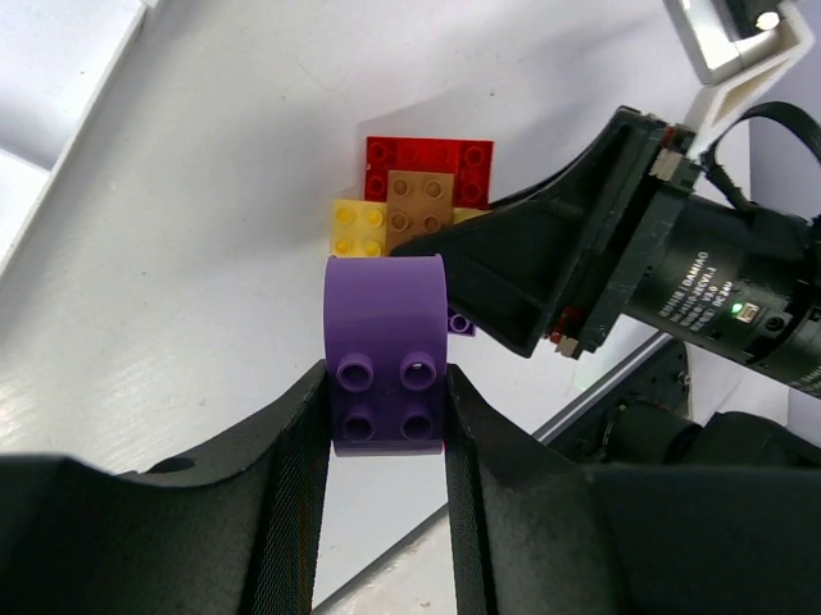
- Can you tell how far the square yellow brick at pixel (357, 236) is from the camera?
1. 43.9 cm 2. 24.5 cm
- 2
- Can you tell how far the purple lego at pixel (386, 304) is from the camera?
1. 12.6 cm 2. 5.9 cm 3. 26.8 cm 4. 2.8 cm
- 1
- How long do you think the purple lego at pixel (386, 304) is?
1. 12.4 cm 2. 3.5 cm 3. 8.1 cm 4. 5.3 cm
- 4
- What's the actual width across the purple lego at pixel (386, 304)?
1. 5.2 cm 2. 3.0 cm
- 2
